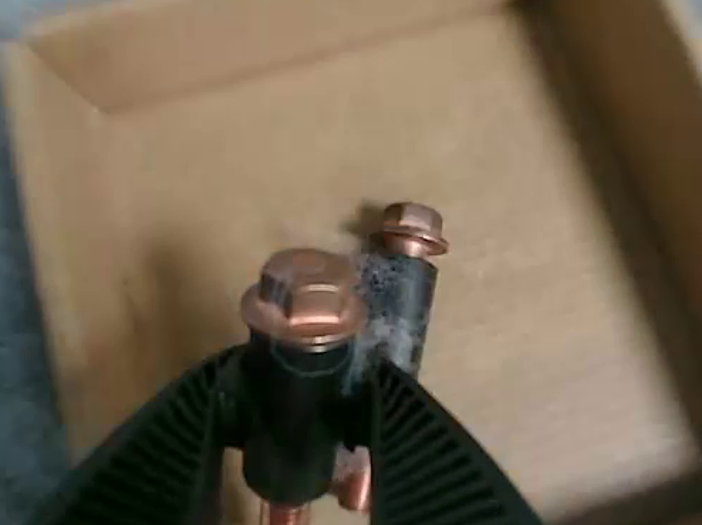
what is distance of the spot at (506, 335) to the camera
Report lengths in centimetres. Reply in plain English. The spot at (506, 335) appears at a camera distance of 17.3 centimetres.
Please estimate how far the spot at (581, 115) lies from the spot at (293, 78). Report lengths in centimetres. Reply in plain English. The distance of the spot at (581, 115) from the spot at (293, 78) is about 8.5 centimetres.
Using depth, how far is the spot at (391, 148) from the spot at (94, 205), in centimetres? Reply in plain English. A string stretched from the spot at (391, 148) to the spot at (94, 205) would measure 8.3 centimetres.
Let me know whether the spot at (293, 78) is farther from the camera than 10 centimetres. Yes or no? yes
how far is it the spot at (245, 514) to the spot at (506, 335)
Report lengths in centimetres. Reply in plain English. The distance of the spot at (245, 514) from the spot at (506, 335) is about 8.2 centimetres.
